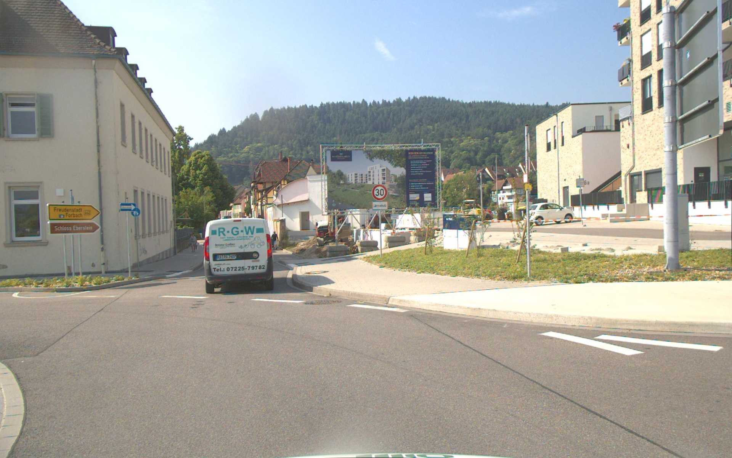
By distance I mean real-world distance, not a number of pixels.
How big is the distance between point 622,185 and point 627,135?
3871 mm

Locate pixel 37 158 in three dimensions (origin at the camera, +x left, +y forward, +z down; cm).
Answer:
(1364, 2510, -259)

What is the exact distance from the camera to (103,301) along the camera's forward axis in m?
14.4

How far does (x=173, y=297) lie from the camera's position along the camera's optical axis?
14643 millimetres

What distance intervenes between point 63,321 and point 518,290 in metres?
8.32

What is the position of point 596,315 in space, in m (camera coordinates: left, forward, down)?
(-3.27, 8.96, 1.25)

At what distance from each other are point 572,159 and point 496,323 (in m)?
57.4

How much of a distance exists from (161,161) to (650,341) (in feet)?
131

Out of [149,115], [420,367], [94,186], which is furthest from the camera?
[149,115]

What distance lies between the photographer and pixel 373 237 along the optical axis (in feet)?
130

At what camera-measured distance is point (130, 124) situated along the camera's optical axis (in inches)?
1167

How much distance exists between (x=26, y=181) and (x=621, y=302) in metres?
23.8

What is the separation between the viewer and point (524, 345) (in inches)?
303

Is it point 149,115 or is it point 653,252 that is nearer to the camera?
point 653,252

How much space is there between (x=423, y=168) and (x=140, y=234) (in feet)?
49.9

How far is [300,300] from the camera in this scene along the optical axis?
13.1 meters

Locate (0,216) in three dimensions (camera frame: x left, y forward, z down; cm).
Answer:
(1497, 2482, -35)

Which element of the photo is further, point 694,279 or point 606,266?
point 606,266

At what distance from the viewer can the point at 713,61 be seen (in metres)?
11.5

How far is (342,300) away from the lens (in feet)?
41.5

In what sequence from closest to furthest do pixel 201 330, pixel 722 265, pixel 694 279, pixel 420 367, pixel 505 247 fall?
pixel 420 367, pixel 201 330, pixel 694 279, pixel 722 265, pixel 505 247

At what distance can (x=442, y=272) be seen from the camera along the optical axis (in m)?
15.1

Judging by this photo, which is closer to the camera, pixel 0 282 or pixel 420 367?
pixel 420 367
